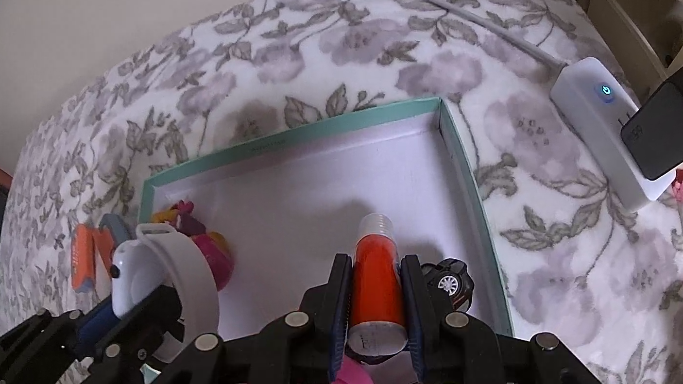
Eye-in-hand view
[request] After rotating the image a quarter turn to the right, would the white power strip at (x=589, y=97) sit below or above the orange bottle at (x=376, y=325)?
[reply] below
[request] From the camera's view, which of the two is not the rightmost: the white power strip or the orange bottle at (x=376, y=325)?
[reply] the orange bottle
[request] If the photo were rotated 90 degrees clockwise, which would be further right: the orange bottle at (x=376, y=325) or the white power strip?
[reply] the white power strip
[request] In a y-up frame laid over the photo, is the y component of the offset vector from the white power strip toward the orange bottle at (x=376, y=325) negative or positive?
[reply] negative
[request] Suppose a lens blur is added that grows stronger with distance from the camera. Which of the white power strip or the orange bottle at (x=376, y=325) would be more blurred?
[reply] the white power strip
